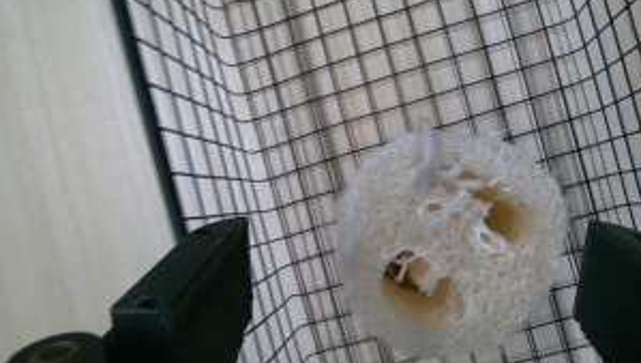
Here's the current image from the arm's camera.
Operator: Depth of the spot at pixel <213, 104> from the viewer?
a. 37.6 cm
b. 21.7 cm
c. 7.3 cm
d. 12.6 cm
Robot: b
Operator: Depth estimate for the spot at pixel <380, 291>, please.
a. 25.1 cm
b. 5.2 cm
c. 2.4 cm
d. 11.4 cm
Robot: d
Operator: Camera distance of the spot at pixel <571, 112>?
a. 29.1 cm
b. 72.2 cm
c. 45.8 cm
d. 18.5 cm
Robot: d
